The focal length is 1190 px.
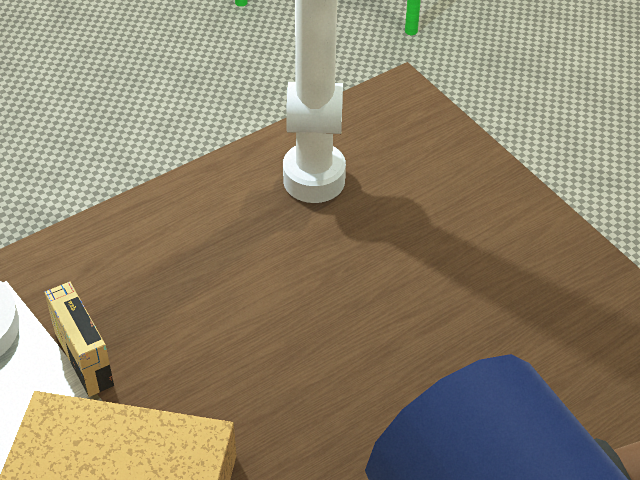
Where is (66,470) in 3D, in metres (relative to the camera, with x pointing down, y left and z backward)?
(0.200, 0.220, -1.032)

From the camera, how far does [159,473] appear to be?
3.381 feet

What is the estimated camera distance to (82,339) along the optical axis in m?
1.113

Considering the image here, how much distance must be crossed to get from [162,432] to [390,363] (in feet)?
0.821

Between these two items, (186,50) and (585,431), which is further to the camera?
(186,50)

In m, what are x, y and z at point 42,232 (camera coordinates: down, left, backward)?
(-0.008, 0.302, -1.293)

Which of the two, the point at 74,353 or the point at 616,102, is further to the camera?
the point at 616,102

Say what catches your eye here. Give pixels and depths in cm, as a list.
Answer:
- box (79, 339): 111.3 cm

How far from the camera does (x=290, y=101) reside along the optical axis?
1.236 metres

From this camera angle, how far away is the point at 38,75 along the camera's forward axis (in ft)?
7.995

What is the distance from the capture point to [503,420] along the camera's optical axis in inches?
23.16

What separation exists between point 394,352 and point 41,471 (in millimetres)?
367

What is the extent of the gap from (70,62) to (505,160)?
134.3 cm

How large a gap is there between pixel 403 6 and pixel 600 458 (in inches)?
82.89

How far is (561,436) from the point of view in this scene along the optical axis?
0.589m

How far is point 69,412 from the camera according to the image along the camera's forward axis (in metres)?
1.071

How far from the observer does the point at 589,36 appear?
2.540 m

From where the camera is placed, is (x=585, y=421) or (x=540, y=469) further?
(x=585, y=421)
